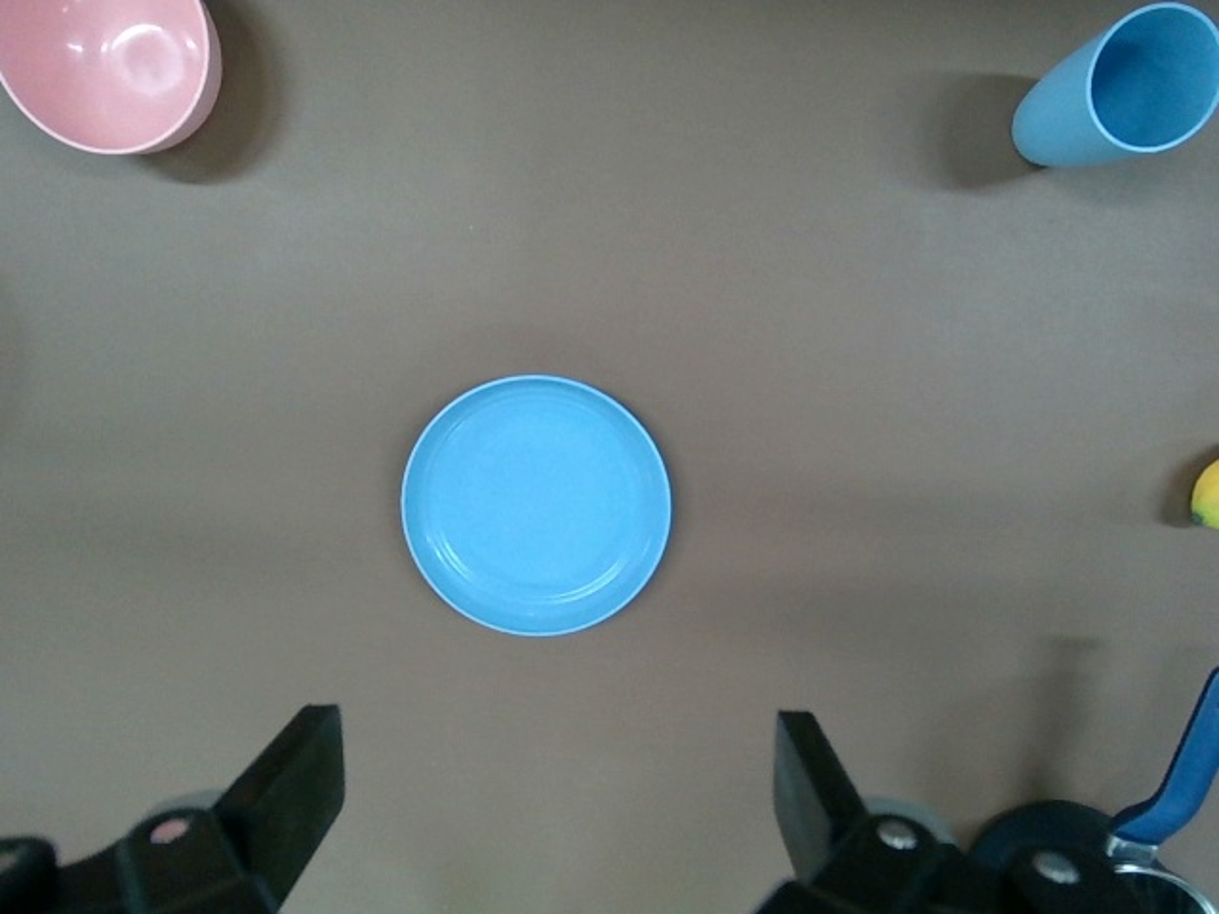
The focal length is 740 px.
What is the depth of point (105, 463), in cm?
55.8
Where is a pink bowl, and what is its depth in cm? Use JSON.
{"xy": [117, 77], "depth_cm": 49.4}
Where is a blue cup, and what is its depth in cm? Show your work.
Position in the image: (1136, 90)
Edges: (1085, 43), (1160, 151)
Span in the image = √((1160 - 1085)² + (151 - 43)²) = 131 px
True span ≈ 8.2 cm
Depth = focal length × true span / span in the image = 740 × 8.2 / 131 = 46.3 cm
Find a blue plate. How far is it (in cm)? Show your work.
Position in the image: (536, 484)
Edges: (402, 505), (669, 505)
Span in the image = 669 - 402 = 267 px
True span ≈ 19.8 cm
Depth = focal length × true span / span in the image = 740 × 19.8 / 267 = 54.9 cm
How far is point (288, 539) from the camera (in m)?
0.571
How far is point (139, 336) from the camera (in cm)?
53.9
